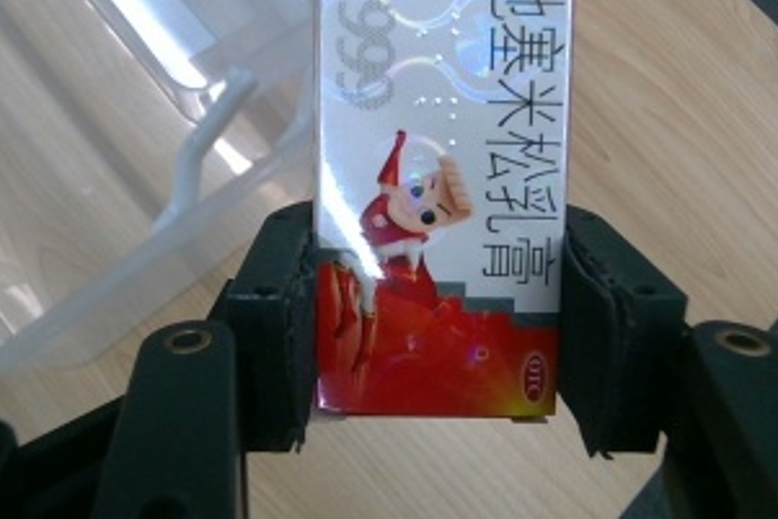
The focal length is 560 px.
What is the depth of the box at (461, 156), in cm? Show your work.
Real span ≈ 3.7 cm
Edges: (319, 155), (565, 158)
Span in the image = sqrt((565 - 319)^2 + (158 - 155)^2) = 246 px
Distance = focal length * real span / span in the image = 560 * 3.7 / 246 = 8.4 cm
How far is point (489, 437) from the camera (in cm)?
29.0
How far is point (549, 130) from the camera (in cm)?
8.4
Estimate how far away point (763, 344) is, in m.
0.07
